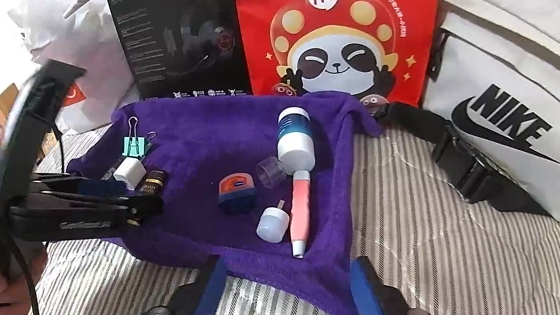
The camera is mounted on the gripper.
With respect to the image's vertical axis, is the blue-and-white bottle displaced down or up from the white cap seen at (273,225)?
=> Up
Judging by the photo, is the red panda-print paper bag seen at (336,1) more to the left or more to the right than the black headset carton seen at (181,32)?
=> Right
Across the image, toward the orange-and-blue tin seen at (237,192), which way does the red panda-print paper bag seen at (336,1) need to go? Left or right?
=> Left
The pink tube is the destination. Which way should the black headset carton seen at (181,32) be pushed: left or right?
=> Right
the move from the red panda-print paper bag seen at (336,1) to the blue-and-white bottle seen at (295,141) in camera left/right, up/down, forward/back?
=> Left by 4.5 cm, down by 15.7 cm and forward by 1.8 cm
